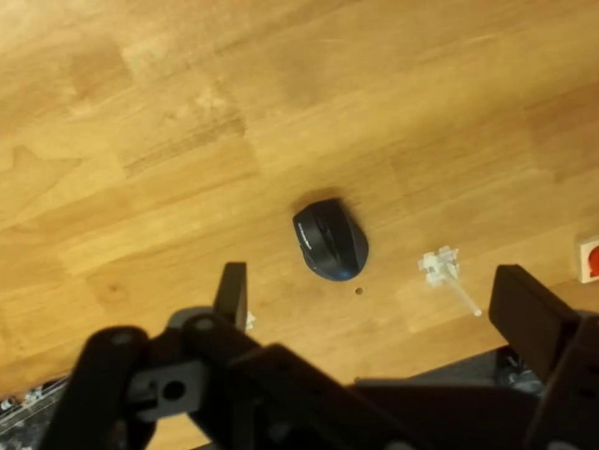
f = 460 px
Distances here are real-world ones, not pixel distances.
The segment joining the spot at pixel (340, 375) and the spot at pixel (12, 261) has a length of four hundred seventeen millimetres.
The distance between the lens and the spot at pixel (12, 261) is four hundred ninety-six millimetres.
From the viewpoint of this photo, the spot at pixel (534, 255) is five hundred fifty-three millimetres away.
